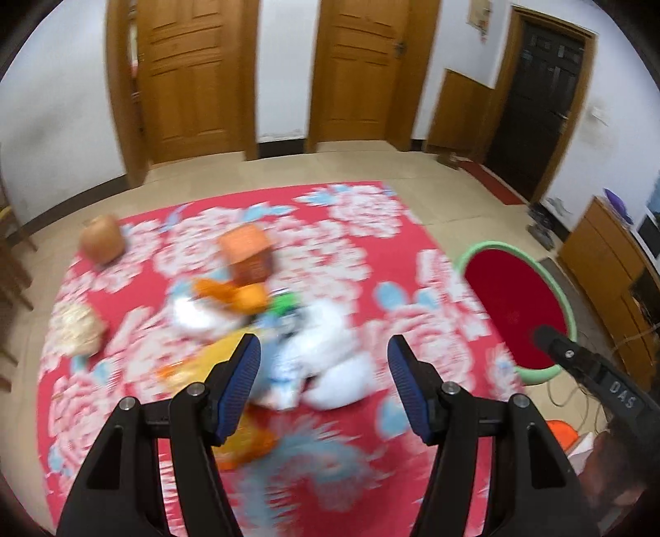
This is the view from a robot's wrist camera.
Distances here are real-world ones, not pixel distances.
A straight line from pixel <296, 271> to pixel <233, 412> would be twenty-one centimetres long.
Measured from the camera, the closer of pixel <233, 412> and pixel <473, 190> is pixel <233, 412>.
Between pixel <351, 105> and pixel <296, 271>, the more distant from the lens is pixel <351, 105>.
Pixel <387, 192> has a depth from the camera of forty-one centimetres.
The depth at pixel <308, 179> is one hundred forty-nine centimetres.
